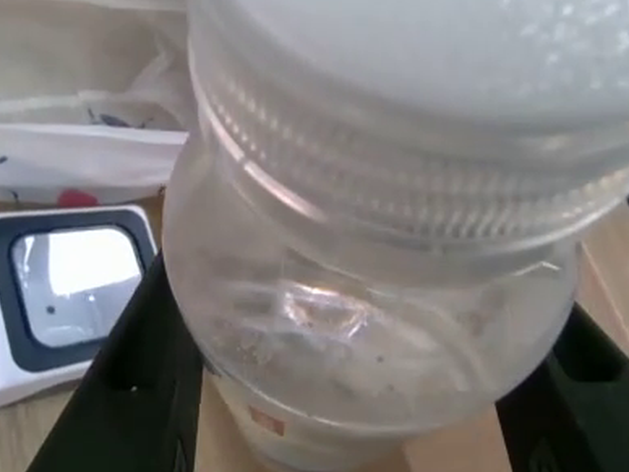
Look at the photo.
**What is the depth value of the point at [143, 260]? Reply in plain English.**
I'd say 30.9 cm.

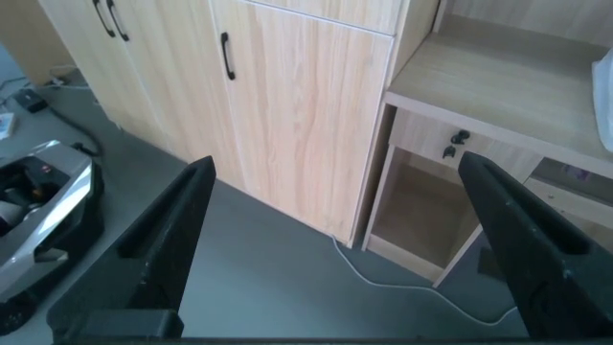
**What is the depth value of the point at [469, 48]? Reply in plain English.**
I'd say 76.9 cm.

